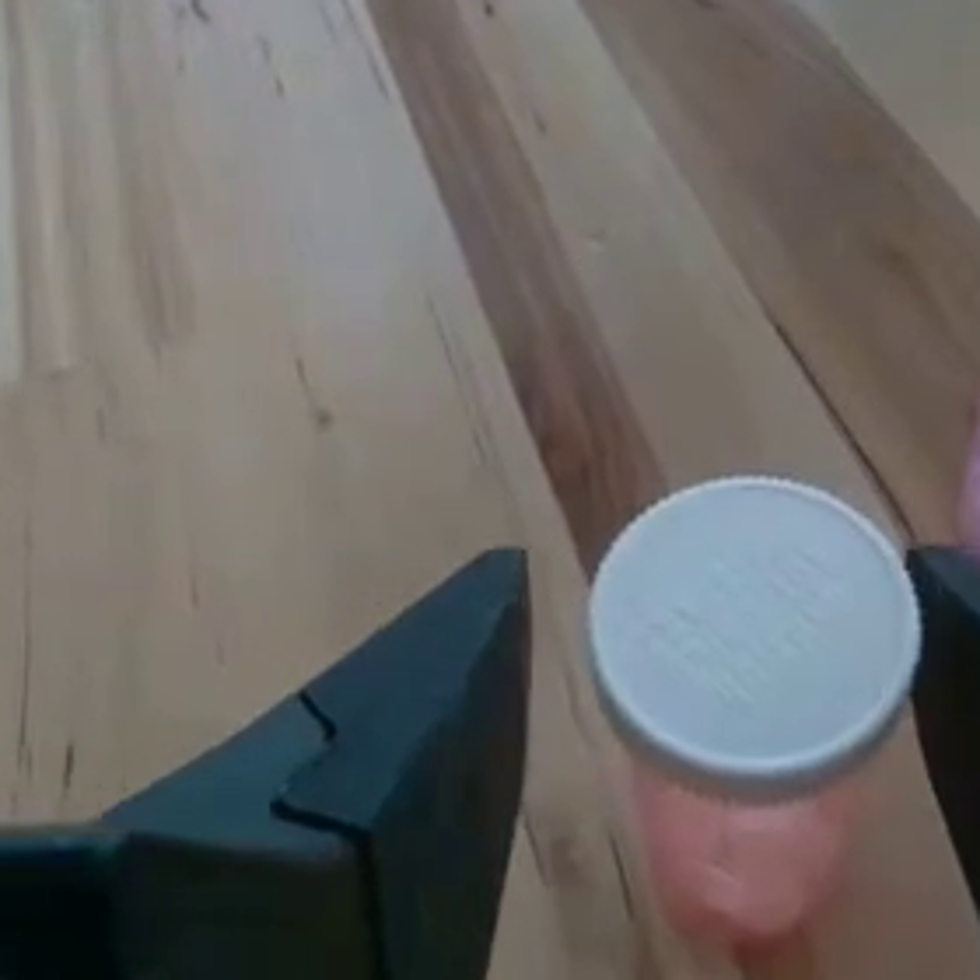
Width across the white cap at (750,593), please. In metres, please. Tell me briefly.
Something like 0.025 m.
